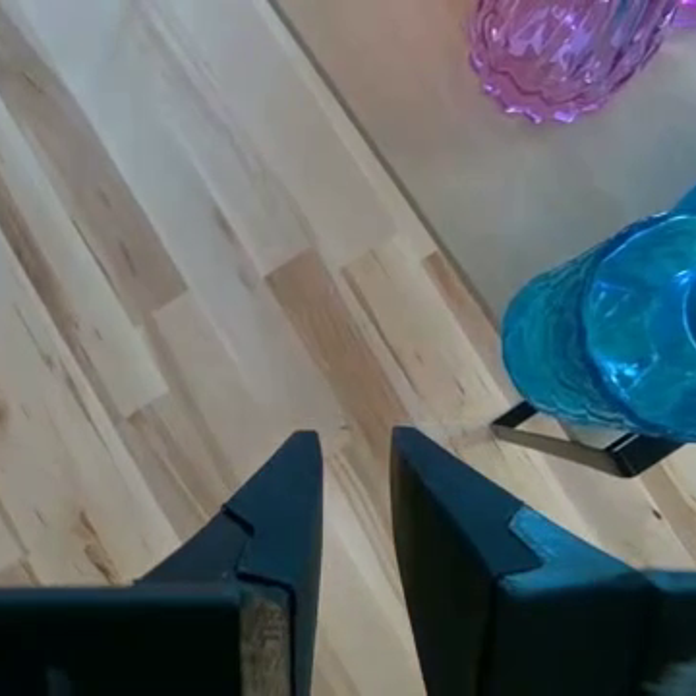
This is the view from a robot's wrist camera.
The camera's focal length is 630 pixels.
Which way, right or left, should a helper shove the pink vase at pixel (561,49), as seen by the camera, so the gap between it and the gripper shrinks? Answer in JSON.

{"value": "left"}

First claim: the pink vase at pixel (561,49) is closer to the camera than the blue vase at pixel (664,335). Second claim: the blue vase at pixel (664,335) is closer to the camera than the pink vase at pixel (561,49). Which should be rejected, the first claim or the second claim? Answer in JSON.

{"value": "the first claim"}

Suppose one were moved onto the camera's line of sight to the other, both keeping their distances. Which of the pink vase at pixel (561,49) or the blue vase at pixel (664,335) would be blocked? Answer in JSON.

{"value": "the pink vase"}

Would the pink vase at pixel (561,49) be right of centre in a horizontally flipped copy of this image? Answer in JSON.

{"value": "no"}

